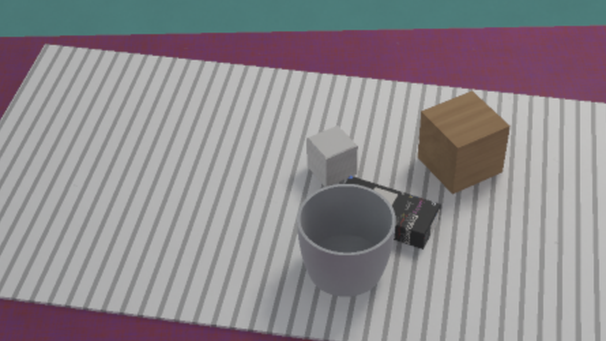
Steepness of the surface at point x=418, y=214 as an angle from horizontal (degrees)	0
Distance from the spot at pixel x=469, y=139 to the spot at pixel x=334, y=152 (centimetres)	11
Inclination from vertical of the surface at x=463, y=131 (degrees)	90
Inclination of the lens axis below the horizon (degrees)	44
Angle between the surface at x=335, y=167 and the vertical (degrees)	0
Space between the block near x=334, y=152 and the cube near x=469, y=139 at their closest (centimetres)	6
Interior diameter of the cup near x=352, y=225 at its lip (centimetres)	7
